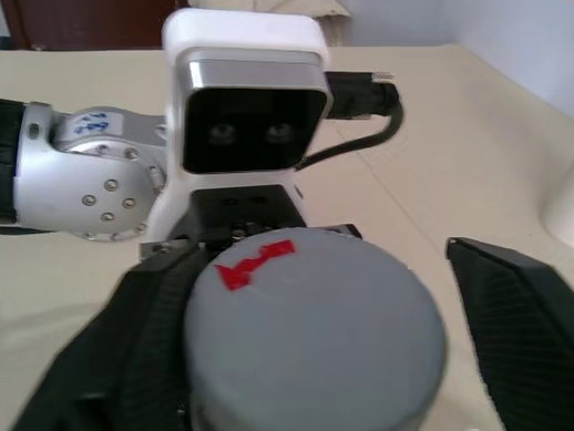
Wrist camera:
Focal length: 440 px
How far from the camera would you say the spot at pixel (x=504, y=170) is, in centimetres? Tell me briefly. 51.2 cm from the camera.
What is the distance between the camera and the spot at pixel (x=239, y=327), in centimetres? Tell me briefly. 7.4 cm from the camera.
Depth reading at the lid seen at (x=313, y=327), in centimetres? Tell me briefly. Around 7.4 cm.
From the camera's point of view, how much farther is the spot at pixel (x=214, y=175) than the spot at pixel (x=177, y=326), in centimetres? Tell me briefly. 6.7 cm more distance.
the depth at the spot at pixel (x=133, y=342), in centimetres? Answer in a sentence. It's about 6.2 cm away.
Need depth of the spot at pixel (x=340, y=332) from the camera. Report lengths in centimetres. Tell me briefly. Approximately 7.4 cm.
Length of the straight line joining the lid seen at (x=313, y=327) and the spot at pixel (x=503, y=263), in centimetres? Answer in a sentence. It's about 3.9 cm.
